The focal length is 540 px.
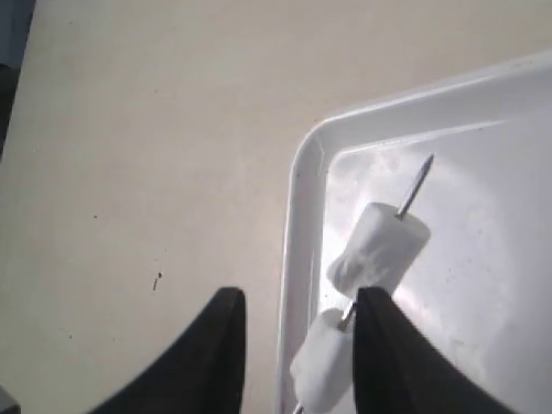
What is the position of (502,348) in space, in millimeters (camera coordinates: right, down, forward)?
(75, 47, 181)

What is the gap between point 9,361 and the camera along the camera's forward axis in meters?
0.638

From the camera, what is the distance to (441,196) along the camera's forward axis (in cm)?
20.8

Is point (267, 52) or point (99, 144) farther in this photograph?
point (99, 144)

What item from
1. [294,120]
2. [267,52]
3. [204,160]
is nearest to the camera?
[294,120]

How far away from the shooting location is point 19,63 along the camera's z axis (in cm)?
163.2

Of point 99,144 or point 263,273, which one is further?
point 99,144

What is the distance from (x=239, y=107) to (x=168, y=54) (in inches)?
5.22

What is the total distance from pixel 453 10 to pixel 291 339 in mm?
163

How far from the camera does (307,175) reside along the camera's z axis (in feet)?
0.876

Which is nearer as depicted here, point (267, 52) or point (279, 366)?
point (279, 366)

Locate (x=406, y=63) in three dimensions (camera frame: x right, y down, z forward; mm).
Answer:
(58, -64, 236)

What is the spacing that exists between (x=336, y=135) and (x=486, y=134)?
7.6 centimetres

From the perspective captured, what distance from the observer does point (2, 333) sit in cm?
68.5

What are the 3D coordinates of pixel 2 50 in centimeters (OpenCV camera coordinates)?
(-79.3, -45.8, 161.7)

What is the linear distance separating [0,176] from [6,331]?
0.283 metres

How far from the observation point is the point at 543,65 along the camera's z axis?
174 mm

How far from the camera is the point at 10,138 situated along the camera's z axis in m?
0.846

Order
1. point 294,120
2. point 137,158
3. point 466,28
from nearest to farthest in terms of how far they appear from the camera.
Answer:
point 466,28, point 294,120, point 137,158

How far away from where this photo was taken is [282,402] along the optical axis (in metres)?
0.255

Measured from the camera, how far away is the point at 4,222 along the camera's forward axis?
2.542 feet

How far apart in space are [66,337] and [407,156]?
0.401 metres

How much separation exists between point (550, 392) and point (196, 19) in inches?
13.66
